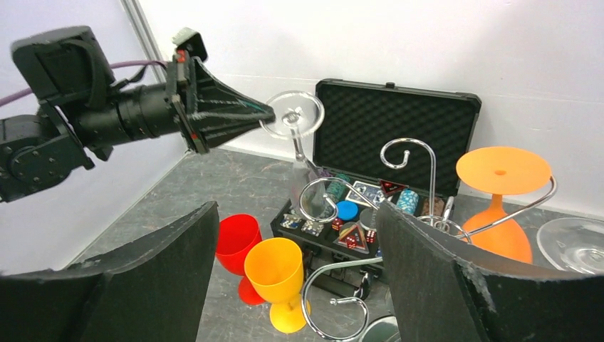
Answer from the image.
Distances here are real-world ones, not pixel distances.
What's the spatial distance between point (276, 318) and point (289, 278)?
My estimate is 16.6 cm.

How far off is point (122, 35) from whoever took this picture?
Estimated at 78.9 cm.

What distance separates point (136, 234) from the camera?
It's 75.0 cm away.

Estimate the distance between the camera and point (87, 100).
Looks like 30.7 cm.

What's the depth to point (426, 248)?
9.0 cm.

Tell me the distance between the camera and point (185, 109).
31.0 cm or so.

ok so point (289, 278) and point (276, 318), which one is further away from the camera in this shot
Point (276, 318) is the farther one.

